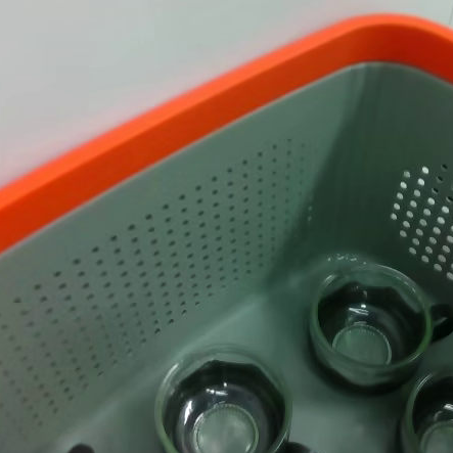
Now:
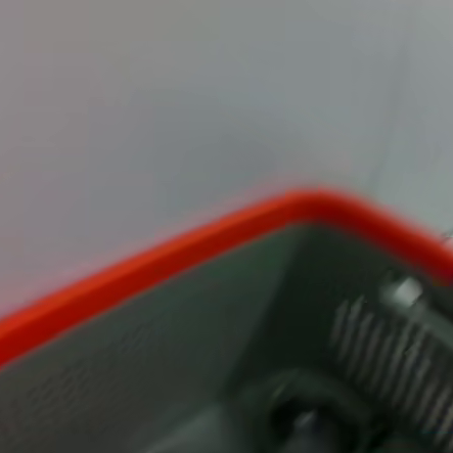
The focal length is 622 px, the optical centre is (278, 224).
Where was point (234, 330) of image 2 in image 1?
[276, 210]
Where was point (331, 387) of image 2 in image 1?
[391, 270]
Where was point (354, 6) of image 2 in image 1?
out of view
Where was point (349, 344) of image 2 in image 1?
[413, 220]
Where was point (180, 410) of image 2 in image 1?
[218, 301]
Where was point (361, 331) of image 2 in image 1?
[429, 205]
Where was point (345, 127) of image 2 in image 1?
out of view
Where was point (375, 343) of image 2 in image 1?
[447, 218]
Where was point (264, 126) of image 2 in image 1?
out of view
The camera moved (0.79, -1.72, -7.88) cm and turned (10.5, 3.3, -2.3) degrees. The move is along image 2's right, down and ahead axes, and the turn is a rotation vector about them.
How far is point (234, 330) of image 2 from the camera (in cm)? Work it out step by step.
In image 1: (276, 210)
Lens distortion: small
With the camera's turn undone = (276, 210) rotated by (-10.5, -3.3, 2.3) degrees = (238, 324)
Parallax in y = 324 − 330 = -6 px, too small to triangulate
Depth ≈ 46.1 cm
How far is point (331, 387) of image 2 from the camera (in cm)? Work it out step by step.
In image 1: (391, 270)
Lens distortion: small
With the camera's turn undone = (391, 270) rotated by (-10.5, -3.3, 2.3) degrees = (353, 391)
Parallax in x = 353 − 331 = 22 px
Pixels from centre = 353 − 278 = 75 px
Depth = (focal length × move right − pixels from centre × move ahead) ÷ parallax = (622 × 0.79 − 75 × (-7.88)) ÷ 22 = (491.38 − (-591)) ÷ 22 = 1082.38 ÷ 22 = 49.2 cm
